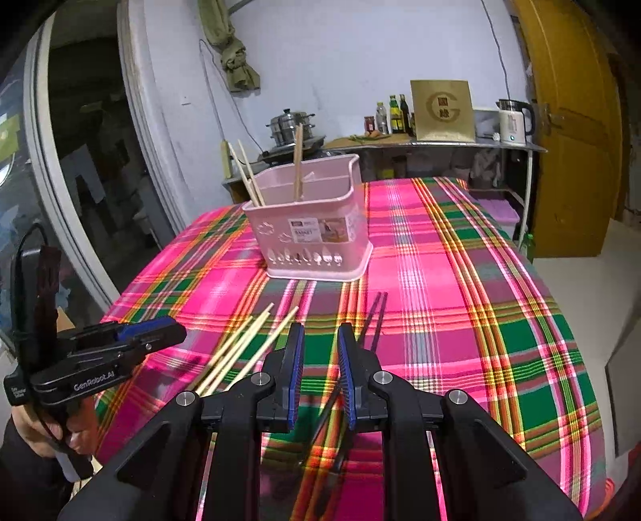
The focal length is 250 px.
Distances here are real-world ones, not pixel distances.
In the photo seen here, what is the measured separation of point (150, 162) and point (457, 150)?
5.946ft

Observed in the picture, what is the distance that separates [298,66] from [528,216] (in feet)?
5.58

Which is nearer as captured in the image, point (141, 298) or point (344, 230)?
point (344, 230)

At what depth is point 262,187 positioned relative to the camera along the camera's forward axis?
1.083 feet

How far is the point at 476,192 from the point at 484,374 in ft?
4.78

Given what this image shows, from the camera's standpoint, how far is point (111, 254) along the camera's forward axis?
7.483 ft

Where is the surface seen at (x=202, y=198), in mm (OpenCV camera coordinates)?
(-654, -391, 1232)

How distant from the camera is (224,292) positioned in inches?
13.88

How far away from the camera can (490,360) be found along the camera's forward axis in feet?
0.56

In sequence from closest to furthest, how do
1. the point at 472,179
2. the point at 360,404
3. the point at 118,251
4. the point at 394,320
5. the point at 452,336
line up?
the point at 360,404, the point at 452,336, the point at 394,320, the point at 472,179, the point at 118,251

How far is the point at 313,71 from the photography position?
122.6 centimetres

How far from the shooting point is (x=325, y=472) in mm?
136

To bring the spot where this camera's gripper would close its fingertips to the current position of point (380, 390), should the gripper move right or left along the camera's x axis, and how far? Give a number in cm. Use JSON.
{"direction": "right", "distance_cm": 1.9}

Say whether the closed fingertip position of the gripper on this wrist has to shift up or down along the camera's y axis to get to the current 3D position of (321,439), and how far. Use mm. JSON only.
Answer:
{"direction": "down", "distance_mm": 97}

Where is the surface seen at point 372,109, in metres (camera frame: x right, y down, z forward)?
(0.338, -1.004, 1.295)

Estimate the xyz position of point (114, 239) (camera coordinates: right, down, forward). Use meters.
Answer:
(-2.579, -0.373, 2.296)

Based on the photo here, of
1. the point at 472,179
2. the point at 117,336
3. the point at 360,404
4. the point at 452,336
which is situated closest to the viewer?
the point at 360,404

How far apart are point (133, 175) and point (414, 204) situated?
10.486ft

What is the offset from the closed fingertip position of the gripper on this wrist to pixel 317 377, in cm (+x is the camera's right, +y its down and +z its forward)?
(-0.3, 6.2, 8.0)

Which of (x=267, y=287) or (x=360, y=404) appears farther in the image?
(x=267, y=287)

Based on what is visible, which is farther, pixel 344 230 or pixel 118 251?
pixel 118 251

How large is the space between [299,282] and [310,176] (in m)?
0.15

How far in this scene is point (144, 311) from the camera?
363 mm

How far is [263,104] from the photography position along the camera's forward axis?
144.2 cm

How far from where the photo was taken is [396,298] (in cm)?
26.6

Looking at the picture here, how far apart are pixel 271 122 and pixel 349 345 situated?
147.7cm

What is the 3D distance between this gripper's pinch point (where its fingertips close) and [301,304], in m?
0.17
